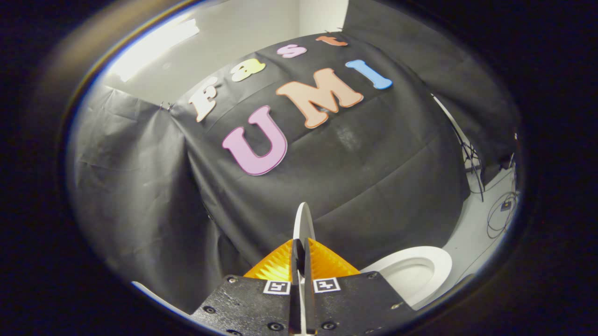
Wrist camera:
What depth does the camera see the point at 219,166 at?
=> 25.5 inches
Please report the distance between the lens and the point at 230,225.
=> 22.0 inches
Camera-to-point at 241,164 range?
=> 24.8 inches
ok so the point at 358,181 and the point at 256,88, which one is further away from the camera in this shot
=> the point at 256,88
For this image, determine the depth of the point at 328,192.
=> 22.1 inches
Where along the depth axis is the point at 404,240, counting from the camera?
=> 19.3 inches
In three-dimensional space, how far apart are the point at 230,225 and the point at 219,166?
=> 12.7 inches
